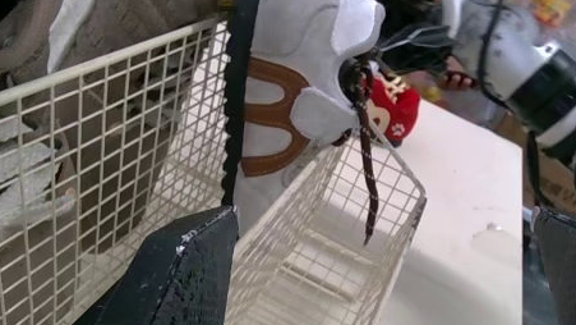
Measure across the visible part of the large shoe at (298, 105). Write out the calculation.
Actual size: about 6.4 cm
Endpoints: (226, 91), (358, 118)
Size in the image = sqrt((358 - 226)^2 + (118 - 91)^2) = 135 px
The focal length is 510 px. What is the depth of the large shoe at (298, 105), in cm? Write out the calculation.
Distance = focal length * actual size / size in the image = 510 * 6.4 / 135 = 24.2 cm
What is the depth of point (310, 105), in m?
0.234
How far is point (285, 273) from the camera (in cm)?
39.0
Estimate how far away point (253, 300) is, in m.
0.352
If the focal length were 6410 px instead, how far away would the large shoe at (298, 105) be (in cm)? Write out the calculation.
Distance = focal length * actual size / size in the image = 6410 * 6.4 / 135 = 303.9 cm
